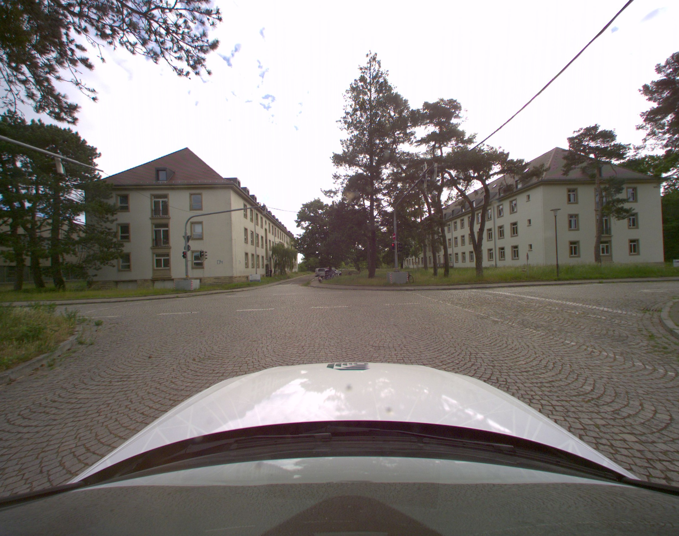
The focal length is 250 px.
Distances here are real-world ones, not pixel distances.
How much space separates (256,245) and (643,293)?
4049cm

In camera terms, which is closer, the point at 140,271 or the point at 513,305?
the point at 513,305

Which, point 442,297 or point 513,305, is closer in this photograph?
point 513,305

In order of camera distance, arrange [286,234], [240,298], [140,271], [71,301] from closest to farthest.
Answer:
[240,298]
[71,301]
[140,271]
[286,234]

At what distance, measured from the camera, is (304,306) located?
34.2ft

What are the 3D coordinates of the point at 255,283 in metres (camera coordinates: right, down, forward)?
(-10.02, 1.84, 28.68)

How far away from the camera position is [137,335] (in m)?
6.49

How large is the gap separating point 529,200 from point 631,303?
32.8m

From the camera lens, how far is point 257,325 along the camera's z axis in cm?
718

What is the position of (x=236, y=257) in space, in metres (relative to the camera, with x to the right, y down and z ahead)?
(-13.54, -1.11, 31.82)

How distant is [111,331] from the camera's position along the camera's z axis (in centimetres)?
719

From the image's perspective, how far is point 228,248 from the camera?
30.7 meters

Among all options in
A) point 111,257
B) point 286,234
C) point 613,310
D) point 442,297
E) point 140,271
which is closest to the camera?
point 613,310

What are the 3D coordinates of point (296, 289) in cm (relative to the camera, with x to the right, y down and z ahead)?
(-377, 182, 2004)

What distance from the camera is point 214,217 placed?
3061cm

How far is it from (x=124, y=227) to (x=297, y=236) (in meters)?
22.4

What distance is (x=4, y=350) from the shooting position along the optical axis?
4.73 m

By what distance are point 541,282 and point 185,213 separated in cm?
3606

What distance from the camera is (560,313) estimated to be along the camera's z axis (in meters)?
7.77

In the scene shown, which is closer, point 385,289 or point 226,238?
point 385,289

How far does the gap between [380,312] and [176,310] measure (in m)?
8.52

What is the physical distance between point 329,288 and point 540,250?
3062 centimetres

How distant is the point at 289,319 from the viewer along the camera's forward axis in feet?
25.4
